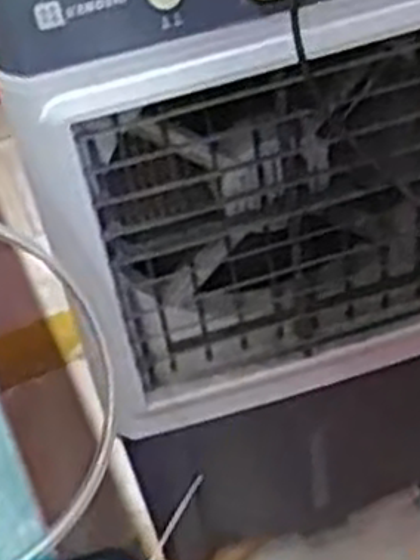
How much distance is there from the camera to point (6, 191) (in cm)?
202.6

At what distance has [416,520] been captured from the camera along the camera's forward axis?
1.32 metres

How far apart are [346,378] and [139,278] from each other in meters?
0.26

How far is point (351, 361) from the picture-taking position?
41.87 inches

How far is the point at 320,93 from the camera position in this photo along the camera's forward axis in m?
0.86

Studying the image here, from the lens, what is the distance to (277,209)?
3.052 feet

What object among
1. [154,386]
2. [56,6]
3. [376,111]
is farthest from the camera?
[154,386]

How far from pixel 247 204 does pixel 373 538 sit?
1.878 ft

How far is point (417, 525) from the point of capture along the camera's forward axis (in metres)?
1.32

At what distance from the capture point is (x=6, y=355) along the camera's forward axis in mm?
1503

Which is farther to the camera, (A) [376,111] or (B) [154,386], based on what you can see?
(B) [154,386]

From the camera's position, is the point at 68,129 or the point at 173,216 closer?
the point at 68,129

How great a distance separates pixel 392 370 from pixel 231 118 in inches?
14.76

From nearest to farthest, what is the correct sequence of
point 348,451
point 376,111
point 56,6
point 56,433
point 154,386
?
point 56,6 → point 376,111 → point 154,386 → point 348,451 → point 56,433

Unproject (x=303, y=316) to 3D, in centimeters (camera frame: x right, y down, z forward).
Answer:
(9.1, 3.5, 105.0)

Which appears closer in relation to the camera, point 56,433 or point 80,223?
point 80,223

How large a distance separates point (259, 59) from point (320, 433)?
0.51 m

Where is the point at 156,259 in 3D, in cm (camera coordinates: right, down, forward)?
(-4.7, -1.8, 93.6)

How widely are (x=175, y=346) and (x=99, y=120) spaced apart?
1.001ft

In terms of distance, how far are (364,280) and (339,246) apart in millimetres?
68

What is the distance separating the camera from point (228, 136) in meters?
0.88

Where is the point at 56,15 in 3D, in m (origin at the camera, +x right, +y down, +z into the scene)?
(-0.109, -0.189, 0.753)

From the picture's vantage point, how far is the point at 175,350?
1048mm
